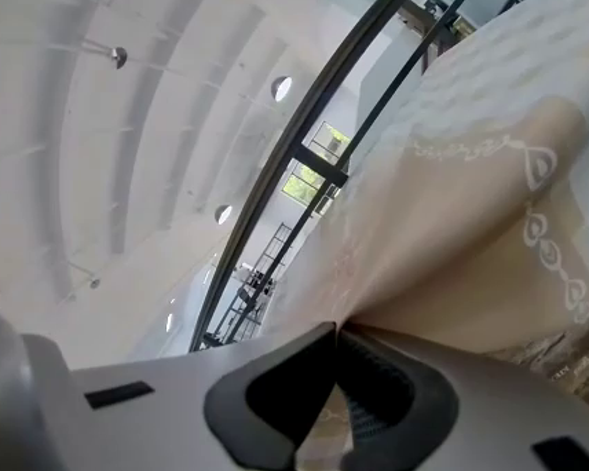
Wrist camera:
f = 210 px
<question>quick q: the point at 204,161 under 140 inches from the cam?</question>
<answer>nope</answer>
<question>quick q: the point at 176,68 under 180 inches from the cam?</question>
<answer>yep</answer>
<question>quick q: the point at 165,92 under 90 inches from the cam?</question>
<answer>nope</answer>
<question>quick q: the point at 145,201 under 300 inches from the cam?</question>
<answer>yep</answer>
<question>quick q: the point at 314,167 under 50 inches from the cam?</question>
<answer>yep</answer>
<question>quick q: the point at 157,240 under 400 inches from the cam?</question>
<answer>yep</answer>
